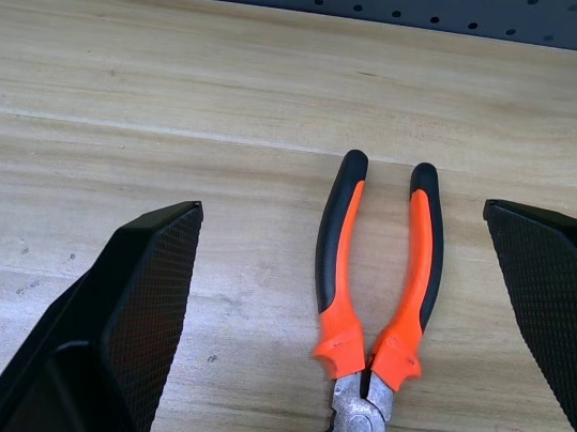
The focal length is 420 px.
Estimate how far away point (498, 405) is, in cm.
17.7
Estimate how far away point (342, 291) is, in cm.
17.9
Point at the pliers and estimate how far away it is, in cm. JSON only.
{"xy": [364, 389], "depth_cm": 16.2}
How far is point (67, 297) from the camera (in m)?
0.064
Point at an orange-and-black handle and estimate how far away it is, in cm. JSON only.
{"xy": [340, 349], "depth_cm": 16.7}
